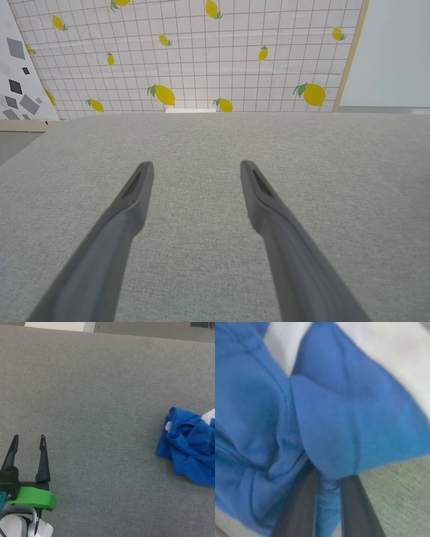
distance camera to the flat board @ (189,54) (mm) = 804
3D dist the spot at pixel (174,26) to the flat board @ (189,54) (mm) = 108
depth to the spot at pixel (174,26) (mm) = 746
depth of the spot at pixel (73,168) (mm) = 283
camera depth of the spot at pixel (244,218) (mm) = 214
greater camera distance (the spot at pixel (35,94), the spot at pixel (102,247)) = spot at pixel (35,94)
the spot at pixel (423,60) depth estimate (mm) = 938
